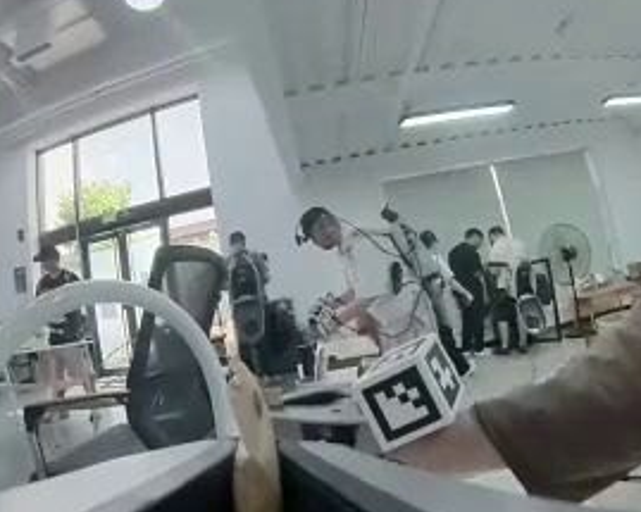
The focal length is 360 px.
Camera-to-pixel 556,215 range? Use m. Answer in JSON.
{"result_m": 4.94}

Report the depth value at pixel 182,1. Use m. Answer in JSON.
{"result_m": 4.00}

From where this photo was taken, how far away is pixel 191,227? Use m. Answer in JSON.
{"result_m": 5.05}

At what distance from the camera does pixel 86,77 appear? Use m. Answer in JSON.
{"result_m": 4.66}

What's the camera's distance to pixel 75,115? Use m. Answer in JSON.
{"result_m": 5.08}

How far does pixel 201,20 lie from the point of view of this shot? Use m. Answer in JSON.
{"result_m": 4.37}

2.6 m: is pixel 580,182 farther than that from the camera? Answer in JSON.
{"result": true}

